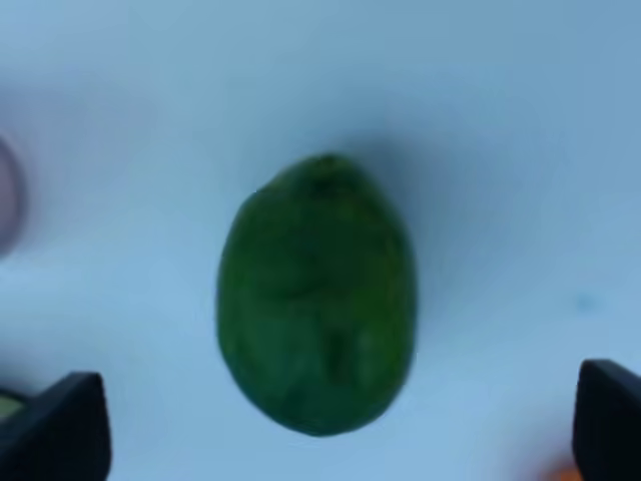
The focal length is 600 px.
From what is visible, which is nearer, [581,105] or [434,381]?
[581,105]

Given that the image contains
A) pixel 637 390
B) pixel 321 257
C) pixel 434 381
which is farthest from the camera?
pixel 434 381

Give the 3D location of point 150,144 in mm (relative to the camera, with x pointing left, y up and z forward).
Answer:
(59, 36, 215)

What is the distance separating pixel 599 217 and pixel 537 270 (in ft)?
0.088

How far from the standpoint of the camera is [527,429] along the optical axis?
0.229 metres

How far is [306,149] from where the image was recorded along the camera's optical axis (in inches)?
8.30

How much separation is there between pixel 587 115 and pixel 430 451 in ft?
0.442

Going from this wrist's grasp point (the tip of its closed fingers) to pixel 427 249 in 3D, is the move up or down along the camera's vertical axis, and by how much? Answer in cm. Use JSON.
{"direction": "up", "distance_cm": 2.9}

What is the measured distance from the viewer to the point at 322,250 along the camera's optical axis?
170 millimetres

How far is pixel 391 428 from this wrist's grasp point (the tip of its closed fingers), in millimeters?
123

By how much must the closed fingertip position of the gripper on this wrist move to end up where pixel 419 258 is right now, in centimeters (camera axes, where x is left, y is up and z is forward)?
(-3.2, 2.6, 9.7)

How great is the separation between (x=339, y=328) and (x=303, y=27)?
10.2cm

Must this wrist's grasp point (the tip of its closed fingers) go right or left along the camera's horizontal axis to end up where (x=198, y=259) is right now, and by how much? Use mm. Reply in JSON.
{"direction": "left", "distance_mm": 49}

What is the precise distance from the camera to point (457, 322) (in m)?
0.221

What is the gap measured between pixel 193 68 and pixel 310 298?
3.71 inches

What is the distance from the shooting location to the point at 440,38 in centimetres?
19.9

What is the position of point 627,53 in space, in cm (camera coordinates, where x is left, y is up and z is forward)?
(-10.0, 6.2, 19.6)

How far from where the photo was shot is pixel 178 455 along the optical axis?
24.5cm

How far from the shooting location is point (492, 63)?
200mm

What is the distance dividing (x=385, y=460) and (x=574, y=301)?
0.307 feet

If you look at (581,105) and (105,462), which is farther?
(581,105)

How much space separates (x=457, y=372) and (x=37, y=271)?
162 mm

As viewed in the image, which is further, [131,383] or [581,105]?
[131,383]

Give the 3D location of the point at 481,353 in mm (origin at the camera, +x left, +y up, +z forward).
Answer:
(-60, -40, 223)

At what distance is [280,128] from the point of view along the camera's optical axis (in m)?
0.210

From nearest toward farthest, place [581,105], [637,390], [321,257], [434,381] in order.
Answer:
1. [637,390]
2. [321,257]
3. [581,105]
4. [434,381]

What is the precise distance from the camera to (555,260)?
21.3 centimetres
